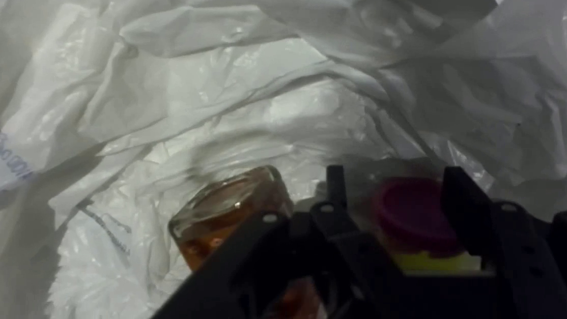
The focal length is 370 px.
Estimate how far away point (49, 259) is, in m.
0.210
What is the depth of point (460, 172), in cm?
15.5
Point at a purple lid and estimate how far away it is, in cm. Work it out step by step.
Position in the image: (413, 221)
Opposite edges: (383, 231), (441, 210)
Apparent size = √((441 − 383)² + (231 − 210)²) = 62 px
Physical size ≈ 2.7 cm
Distance = focal length × physical size / apparent size = 370 × 2.7 / 62 = 16.1 cm
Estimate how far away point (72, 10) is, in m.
0.155
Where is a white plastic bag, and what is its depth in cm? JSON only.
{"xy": [193, 74], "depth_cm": 17.7}
